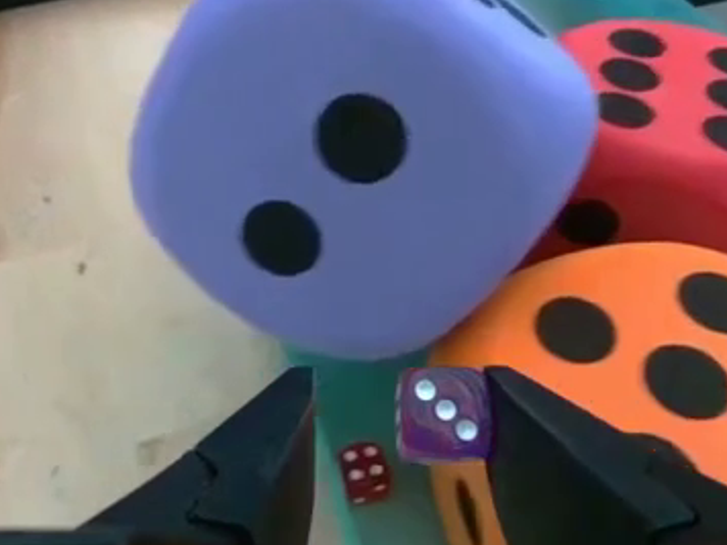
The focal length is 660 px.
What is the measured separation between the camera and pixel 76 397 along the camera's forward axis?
223 mm

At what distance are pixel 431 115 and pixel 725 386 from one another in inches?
3.09

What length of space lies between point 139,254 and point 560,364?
184 millimetres

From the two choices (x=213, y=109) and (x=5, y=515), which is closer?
(x=213, y=109)

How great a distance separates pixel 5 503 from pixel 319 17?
0.17m

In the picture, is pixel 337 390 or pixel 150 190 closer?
pixel 150 190

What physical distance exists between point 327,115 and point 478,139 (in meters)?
0.03

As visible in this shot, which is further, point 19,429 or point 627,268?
point 19,429

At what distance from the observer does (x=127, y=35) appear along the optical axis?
1.207ft

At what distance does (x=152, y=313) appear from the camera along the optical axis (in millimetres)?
246

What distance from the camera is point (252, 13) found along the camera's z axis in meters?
0.12

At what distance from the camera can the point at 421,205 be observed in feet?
0.42

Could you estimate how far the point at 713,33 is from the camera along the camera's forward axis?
21.4cm

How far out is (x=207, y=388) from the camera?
0.739 feet

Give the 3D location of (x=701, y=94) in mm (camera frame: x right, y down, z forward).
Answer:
(93, -49, 190)

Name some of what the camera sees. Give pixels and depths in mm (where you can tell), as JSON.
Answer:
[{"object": "orange die", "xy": [697, 401], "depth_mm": 131}, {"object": "tiny red die", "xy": [366, 470], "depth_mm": 196}, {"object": "tiny clear purple die", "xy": [446, 417]}]

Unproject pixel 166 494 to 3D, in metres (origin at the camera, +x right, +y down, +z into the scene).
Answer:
(-0.019, 0.022, 0.064)

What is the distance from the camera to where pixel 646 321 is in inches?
5.61
